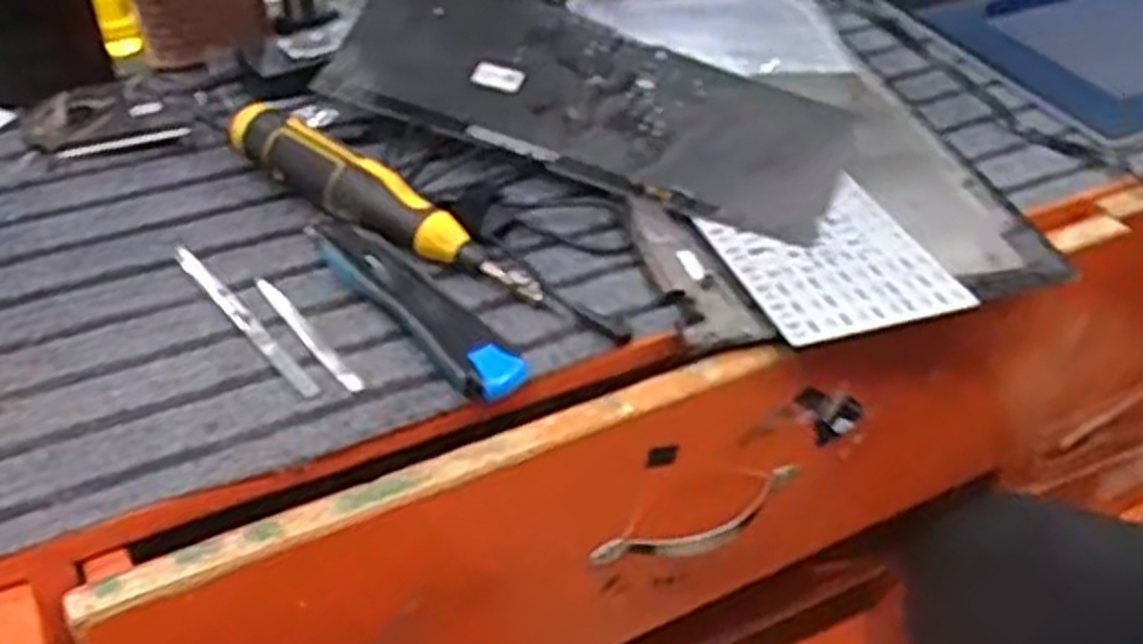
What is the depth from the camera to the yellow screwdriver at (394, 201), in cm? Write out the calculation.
Edge pixels: (228, 122), (543, 292)
Actual size across the view ~ 19.8 cm
Size in pixels = sqrt((543 - 228)**2 + (292 - 122)**2) = 358 px
Focal length ~ 1080 px
Depth = focal length * actual size / size in pixels = 1080 * 19.8 / 358 = 59.7 cm
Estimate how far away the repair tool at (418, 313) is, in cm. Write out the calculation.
Edge pixels: (327, 222), (511, 394)
Actual size across the view ~ 12.9 cm
Size in pixels = sqrt((511 - 327)**2 + (394 - 222)**2) = 252 px
Depth = focal length * actual size / size in pixels = 1080 * 12.9 / 252 = 55.3 cm
